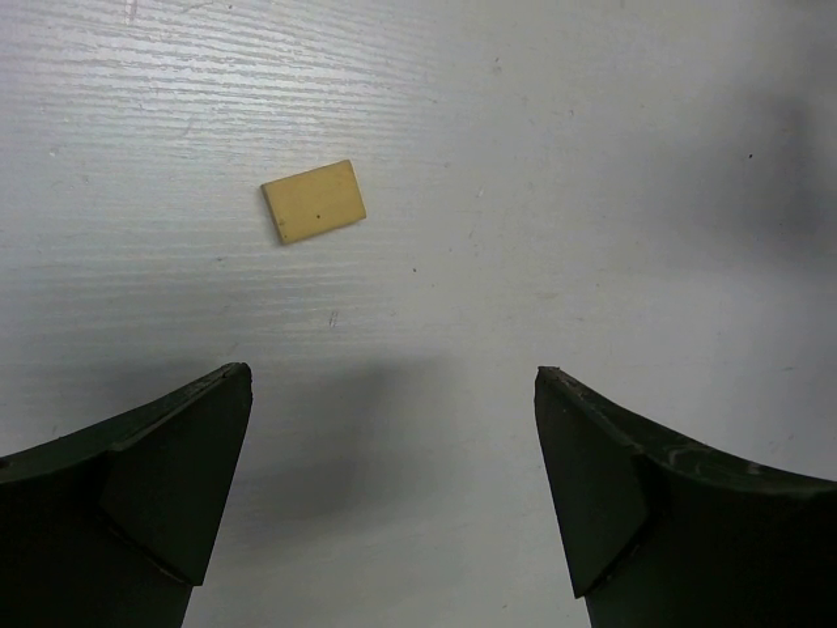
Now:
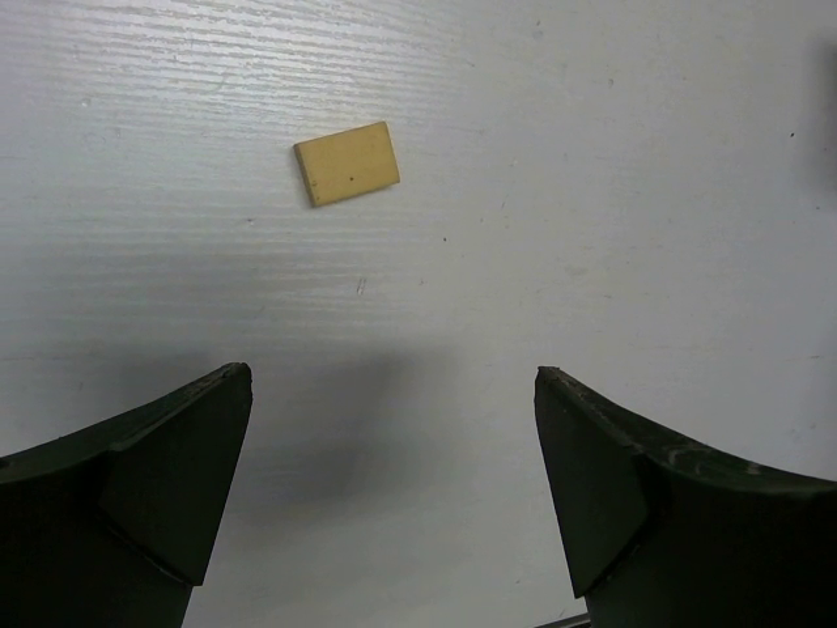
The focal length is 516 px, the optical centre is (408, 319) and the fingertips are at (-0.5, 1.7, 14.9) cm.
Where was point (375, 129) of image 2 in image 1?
[340, 167]
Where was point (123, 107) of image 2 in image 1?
[91, 155]
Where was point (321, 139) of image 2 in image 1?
[287, 179]
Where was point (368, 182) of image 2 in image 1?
[334, 219]
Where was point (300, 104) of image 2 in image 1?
[266, 145]
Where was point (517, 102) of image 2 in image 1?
[480, 135]
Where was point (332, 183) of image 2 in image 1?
[300, 222]
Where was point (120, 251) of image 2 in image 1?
[91, 294]
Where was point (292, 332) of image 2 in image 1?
[266, 367]
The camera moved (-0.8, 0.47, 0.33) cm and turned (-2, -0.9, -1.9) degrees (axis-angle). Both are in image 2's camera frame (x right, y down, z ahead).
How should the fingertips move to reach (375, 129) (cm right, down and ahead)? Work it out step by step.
In image 1: (340, 167)
Lens distortion: small
Corrected for the turn = (340, 167) rotated by (2, 0.9, 1.9) degrees = (353, 145)
Parallax in x = 353 - 375 = -22 px
Pixels from centre = 353 - 408 = -55 px
Depth = (focal length · move right - pixels from centre · move ahead) / parallax = (516 · (-0.8) - (-55) · 0.33) / (-22) = (-412.8 - (-18.15)) / (-22) = -394.65 / (-22) = 17.9 cm
Right of the camera = (x - centre x) · depth / focal length = (375 - 408) · 17.9 / 516 = -1.1 cm
Down from the camera = (y - centre y) · depth / focal length = (129 - 319) · 17.9 / 516 = -6.6 cm
Offset = (right, down, depth) - fingertips = (-1.1, -6.6, 17.9) - (-0.5, 1.7, 14.9) = (-0.6, -8.3, 3.0) cm
Between the fingers? no
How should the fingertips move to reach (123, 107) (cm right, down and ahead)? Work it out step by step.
In image 1: (91, 155)
Lens distortion: small
Corrected for the turn = (91, 155) rotated by (2, 0.9, 1.9) degrees = (104, 126)
Parallax in x = 104 - 123 = -19 px
Pixels from centre = 104 - 408 = -304 px
Depth = (focal length · move right - pixels from centre · move ahead) / parallax = (516 · (-0.8) - (-304) · 0.33) / (-19) = (-412.8 - (-100.32)) / (-19) = -312.48 / (-19) = 16.4 cm
Right of the camera ≈ -9.2 cm
Down from the camera ≈ -6.9 cm
Offset = (right, down, depth) - fingertips = (-9.2, -6.9, 16.4) - (-0.5, 1.7, 14.9) = (-8.7, -8.6, 1.5) cm
Between the fingers? no
